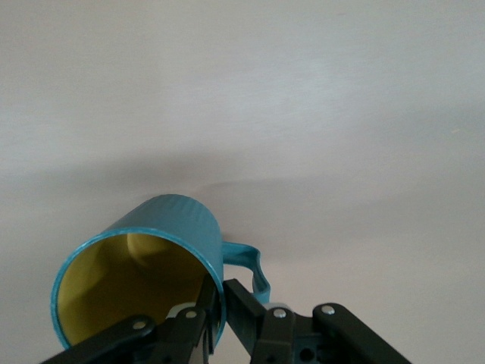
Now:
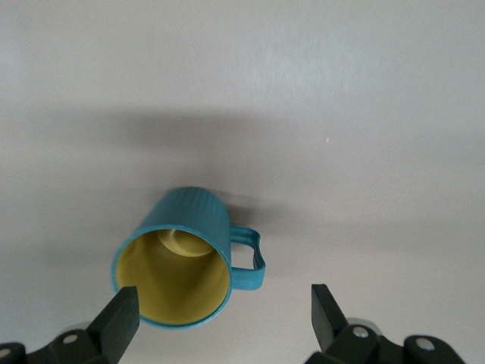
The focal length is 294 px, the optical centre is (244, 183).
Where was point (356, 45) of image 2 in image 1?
[468, 44]
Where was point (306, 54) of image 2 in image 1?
[425, 62]
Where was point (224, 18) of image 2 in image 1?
[350, 46]
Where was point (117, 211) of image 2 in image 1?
[269, 245]
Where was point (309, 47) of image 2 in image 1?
[427, 55]
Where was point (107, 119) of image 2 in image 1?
[253, 158]
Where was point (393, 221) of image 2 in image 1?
out of view
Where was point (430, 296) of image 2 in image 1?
out of view
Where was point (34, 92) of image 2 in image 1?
[183, 148]
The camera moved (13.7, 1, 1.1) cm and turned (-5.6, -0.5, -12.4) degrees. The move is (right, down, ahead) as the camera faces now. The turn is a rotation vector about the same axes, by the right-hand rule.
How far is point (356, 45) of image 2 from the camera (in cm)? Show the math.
In image 1: (468, 44)
Lens distortion: small
Without the rotation = (468, 44) rotated by (5.6, 0.5, 12.4) degrees = (511, 62)
Disparity in x = 511 − 356 = 155 px
Pixels from centre = 511 − 244 = 267 px
Depth = (focal length × move right − pixels from centre × move ahead) / disparity = (294 × 13.7 − 267 × 1.1) / 155 = (4027.8 − 293.7) / 155 = 3734.1 / 155 = 24.1 cm
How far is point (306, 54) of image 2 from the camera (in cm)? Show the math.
In image 1: (425, 62)
Lens distortion: small
Without the rotation = (425, 62) rotated by (5.6, 0.5, 12.4) degrees = (462, 71)
Disparity in x = 462 − 306 = 156 px
Pixels from centre = 462 − 244 = 218 px
Depth = (focal length × move right − pixels from centre × move ahead) / disparity = (294 × 13.7 − 218 × 1.1) / 156 = (4027.8 − 239.8) / 156 = 3788 / 156 = 24.3 cm
